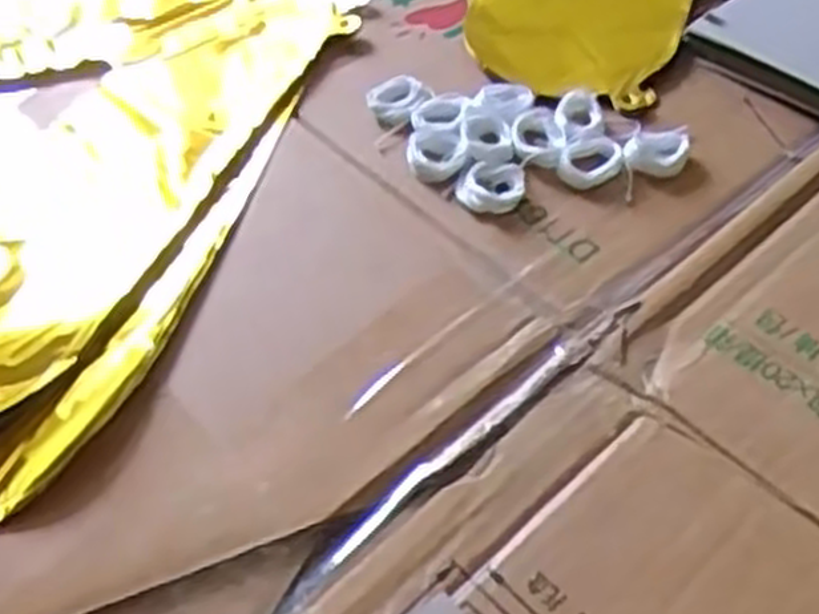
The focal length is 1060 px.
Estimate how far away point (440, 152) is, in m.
0.48
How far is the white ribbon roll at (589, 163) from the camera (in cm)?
47.2
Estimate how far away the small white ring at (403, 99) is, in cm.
51.7
